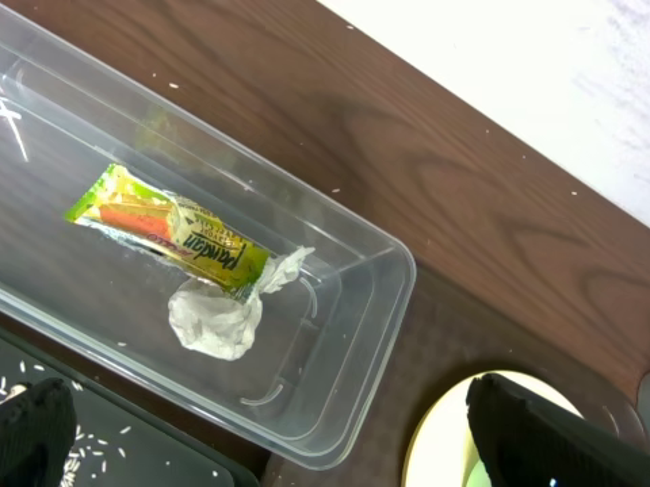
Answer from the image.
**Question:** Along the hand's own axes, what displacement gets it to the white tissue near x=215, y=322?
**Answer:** The hand-frame displacement from the fingertips to the white tissue near x=215, y=322 is 3.3 centimetres to the left, 9.9 centimetres down and 16.3 centimetres forward.

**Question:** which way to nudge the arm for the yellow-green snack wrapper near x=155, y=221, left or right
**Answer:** Pretty sure it's left.

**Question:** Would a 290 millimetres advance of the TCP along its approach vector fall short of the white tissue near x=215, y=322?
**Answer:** No

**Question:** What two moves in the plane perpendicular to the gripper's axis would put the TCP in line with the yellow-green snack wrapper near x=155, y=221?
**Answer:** You'd move 7.7 centimetres to the left and 4.5 centimetres down.

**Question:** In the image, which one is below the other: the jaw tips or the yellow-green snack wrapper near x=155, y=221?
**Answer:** The jaw tips appear below the yellow-green snack wrapper near x=155, y=221 in the image.

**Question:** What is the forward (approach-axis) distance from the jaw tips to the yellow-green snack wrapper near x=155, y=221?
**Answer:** 20.5 centimetres more.

